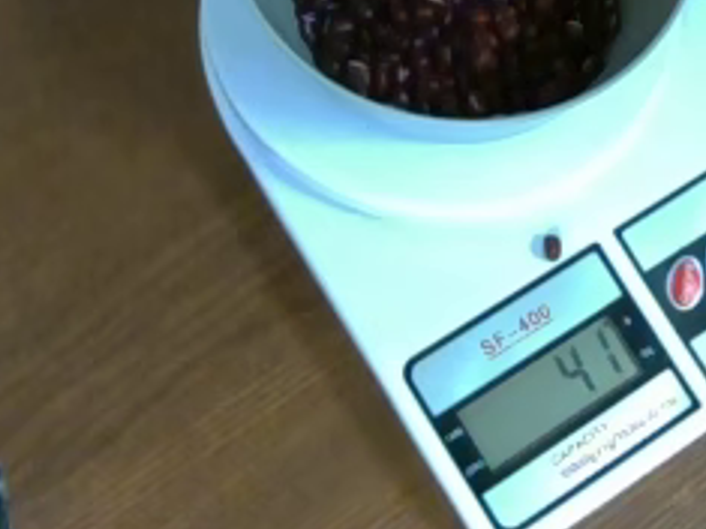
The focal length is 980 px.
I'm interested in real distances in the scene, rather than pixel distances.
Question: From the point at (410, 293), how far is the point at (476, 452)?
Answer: 4.8cm

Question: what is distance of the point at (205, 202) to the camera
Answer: 31.4cm

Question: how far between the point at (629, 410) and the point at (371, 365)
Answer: 7.4cm

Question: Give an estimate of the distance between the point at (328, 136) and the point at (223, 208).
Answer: 5.5cm

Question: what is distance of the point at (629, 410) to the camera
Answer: 27.4cm

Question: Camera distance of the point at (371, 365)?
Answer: 27.7cm

